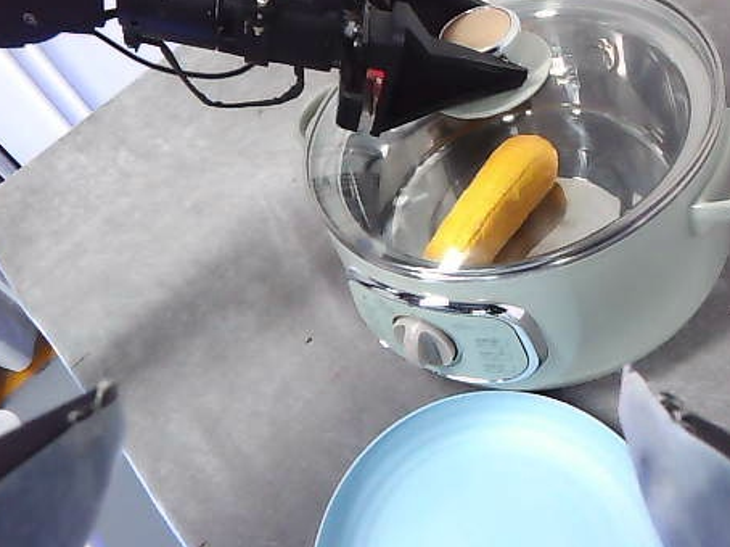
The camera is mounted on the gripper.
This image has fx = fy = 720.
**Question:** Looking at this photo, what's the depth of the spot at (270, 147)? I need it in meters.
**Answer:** around 0.705 m

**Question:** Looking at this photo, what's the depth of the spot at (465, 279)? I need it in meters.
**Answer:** around 0.361 m

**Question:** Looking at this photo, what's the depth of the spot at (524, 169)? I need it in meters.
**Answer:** around 0.456 m

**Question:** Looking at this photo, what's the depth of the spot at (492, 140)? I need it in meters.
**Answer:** around 0.522 m

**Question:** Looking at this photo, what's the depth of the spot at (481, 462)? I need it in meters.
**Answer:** around 0.428 m

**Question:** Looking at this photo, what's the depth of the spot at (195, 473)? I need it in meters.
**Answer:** around 0.508 m

